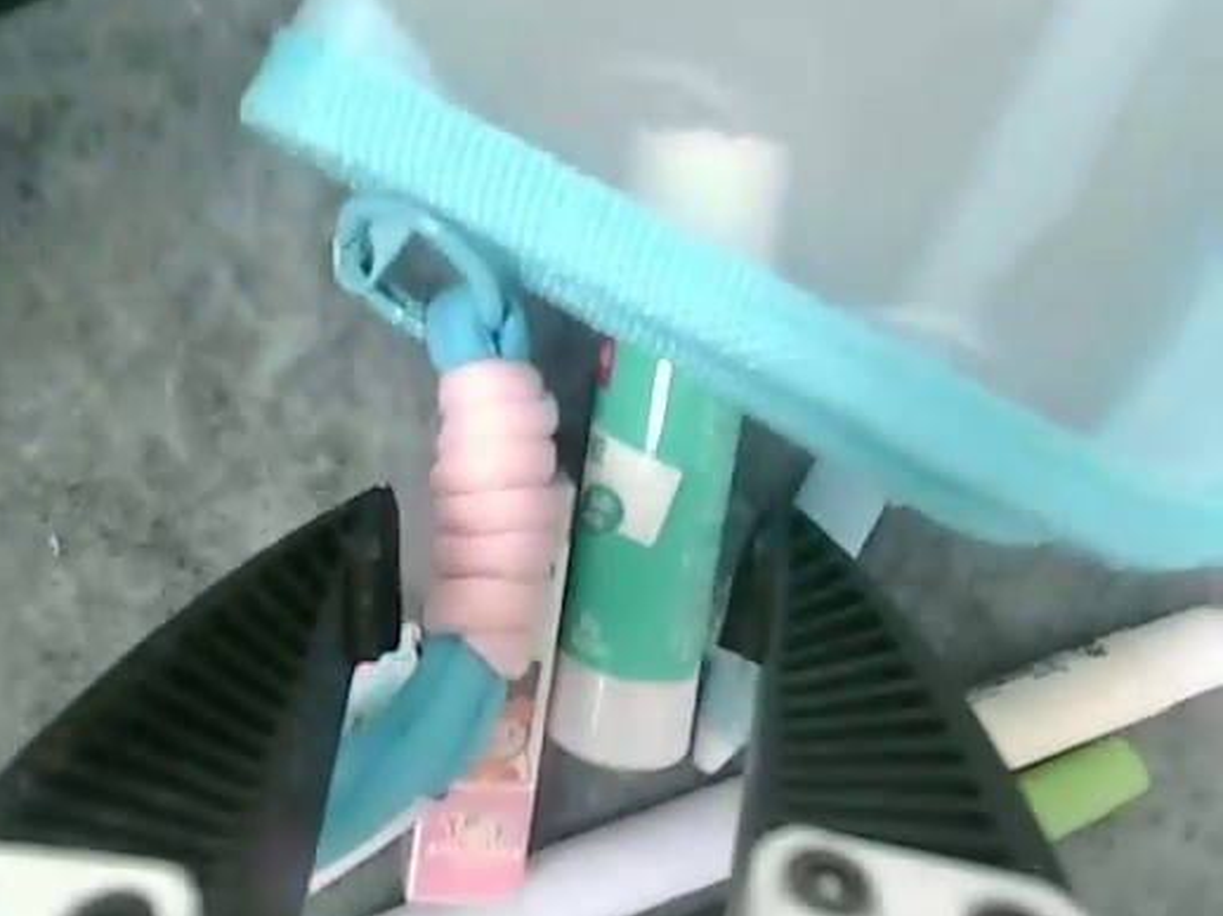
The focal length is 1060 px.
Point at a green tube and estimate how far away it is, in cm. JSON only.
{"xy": [638, 548], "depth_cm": 13.8}
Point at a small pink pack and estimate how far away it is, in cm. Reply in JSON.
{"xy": [468, 832], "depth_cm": 14.3}
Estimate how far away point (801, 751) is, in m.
0.09
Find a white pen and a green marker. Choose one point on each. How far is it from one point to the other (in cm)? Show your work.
White pen: at (1129, 674), depth ≈ 15.7 cm
Green marker: at (1087, 787), depth ≈ 15.8 cm
Difference in the image plane ≈ 1.8 cm
Depth difference = 15.8 − 15.7 = 0.1 cm
Total distance = √(difference in the image plane² + depth difference²) = √(1.8² + 0.1²) = 1.8 cm
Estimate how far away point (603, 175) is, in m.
0.14
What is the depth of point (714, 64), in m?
0.14
